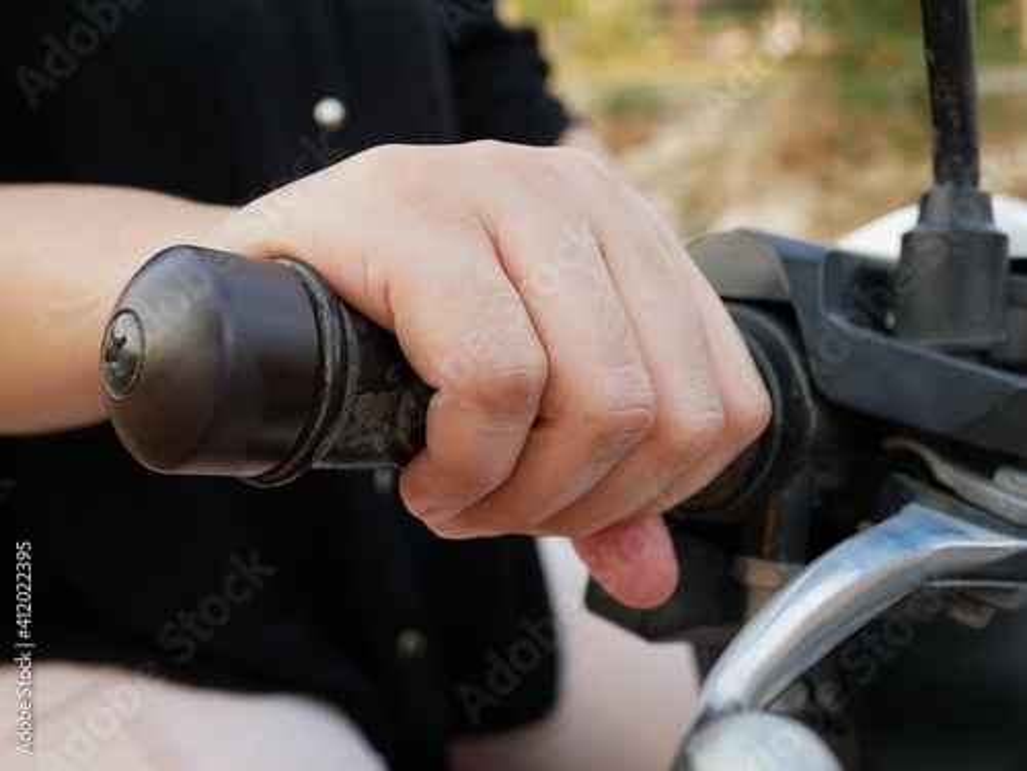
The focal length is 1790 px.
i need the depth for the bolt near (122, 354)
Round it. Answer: Roughly 27 centimeters
